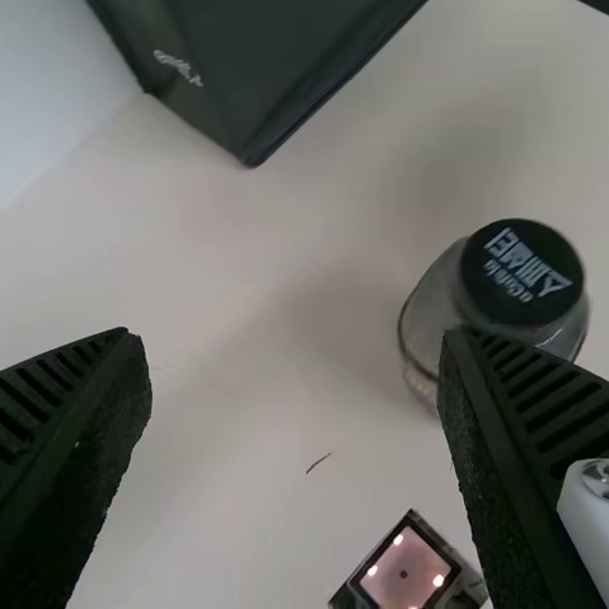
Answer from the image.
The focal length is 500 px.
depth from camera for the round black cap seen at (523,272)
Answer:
15.5 centimeters
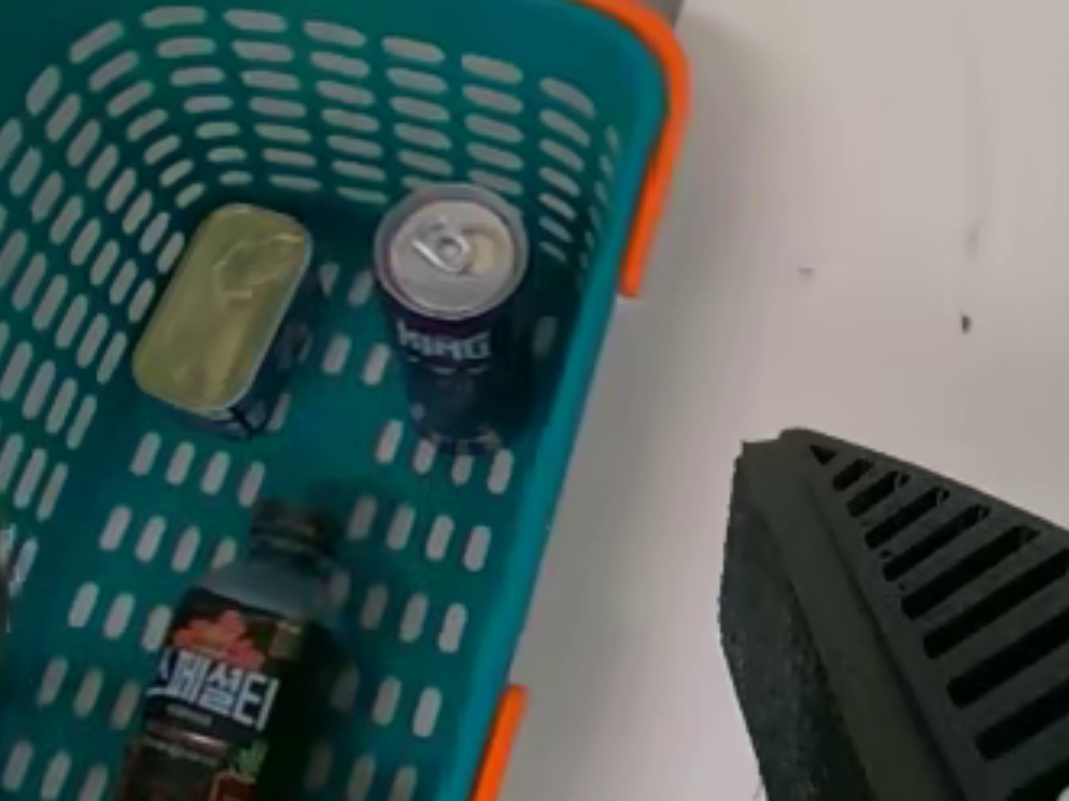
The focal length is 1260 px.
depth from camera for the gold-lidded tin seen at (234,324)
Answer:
56.5 centimeters
